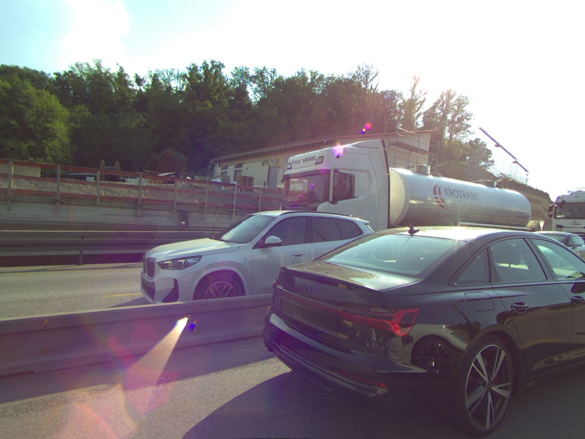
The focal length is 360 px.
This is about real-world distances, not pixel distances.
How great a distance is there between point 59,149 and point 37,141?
397 cm

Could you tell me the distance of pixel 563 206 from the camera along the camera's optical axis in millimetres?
23424

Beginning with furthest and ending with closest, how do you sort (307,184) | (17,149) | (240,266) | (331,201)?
(17,149), (307,184), (331,201), (240,266)

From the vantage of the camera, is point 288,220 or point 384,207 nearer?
point 288,220

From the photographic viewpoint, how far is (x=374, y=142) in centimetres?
1122

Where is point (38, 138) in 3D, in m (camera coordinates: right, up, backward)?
(-37.53, 11.53, -51.57)

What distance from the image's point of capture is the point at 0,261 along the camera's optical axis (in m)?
9.80

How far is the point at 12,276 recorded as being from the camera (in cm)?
768

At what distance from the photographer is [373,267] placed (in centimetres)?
261

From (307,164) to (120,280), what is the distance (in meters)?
5.88

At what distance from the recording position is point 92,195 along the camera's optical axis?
51.1 ft

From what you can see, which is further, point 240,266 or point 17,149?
point 17,149

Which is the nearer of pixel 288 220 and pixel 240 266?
pixel 240 266

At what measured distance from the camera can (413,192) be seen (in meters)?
12.5

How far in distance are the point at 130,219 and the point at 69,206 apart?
2539mm

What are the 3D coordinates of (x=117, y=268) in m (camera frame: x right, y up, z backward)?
(-4.64, -1.24, -9.35)

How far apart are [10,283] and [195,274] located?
4689 mm

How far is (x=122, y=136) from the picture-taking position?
256ft

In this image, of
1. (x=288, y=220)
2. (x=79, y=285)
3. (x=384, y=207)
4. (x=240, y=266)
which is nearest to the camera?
(x=240, y=266)

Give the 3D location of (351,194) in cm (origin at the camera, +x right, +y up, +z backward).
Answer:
(170, 70, -1056)

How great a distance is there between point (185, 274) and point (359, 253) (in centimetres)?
264

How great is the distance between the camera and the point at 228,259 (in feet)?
16.8

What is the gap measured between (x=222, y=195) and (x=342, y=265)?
18971 millimetres
